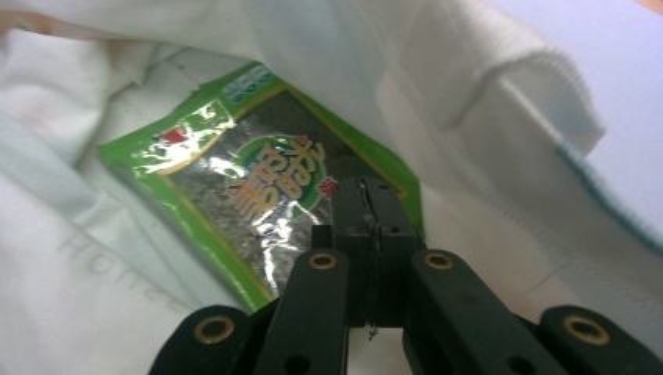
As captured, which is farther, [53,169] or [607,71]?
[607,71]

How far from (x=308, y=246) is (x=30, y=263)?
0.109 meters

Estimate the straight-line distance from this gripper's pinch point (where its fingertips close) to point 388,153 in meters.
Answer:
0.076

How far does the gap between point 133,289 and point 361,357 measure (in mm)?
101

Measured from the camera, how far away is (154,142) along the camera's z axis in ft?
0.553

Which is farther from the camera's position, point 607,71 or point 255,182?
point 607,71

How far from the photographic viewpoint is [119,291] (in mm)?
132

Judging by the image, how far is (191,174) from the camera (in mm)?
167

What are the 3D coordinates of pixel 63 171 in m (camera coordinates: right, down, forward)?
(-0.124, -0.007, 0.157)

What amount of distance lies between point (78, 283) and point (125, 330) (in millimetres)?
25

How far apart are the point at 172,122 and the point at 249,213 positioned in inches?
2.50

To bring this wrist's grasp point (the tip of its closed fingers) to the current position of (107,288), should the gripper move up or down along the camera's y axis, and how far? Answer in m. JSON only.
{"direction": "down", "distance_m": 0.033}

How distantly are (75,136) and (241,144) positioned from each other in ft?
0.265

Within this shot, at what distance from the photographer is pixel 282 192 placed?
6.71 inches

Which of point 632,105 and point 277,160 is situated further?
point 632,105

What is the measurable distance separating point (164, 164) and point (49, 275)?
6.4 cm

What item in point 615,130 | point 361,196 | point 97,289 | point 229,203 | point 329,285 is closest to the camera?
point 329,285

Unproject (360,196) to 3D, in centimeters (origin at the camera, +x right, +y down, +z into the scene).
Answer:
(0.8, 0.3, 9.6)

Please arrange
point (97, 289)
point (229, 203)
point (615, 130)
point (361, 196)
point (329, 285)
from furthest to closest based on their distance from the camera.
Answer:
point (615, 130) > point (229, 203) > point (97, 289) > point (361, 196) > point (329, 285)

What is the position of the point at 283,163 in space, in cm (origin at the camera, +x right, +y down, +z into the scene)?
(-2.4, -1.2, 17.7)

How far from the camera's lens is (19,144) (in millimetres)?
148

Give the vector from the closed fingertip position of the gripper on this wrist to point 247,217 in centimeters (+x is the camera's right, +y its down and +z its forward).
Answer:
(-4.9, 0.8, 5.1)

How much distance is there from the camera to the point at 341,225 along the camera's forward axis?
0.081m

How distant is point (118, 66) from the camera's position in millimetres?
183

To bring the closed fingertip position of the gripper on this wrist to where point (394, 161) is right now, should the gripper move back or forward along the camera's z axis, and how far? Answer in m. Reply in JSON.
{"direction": "forward", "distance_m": 0.067}

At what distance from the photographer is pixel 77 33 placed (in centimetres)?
16.5

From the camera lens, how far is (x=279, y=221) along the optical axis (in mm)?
164
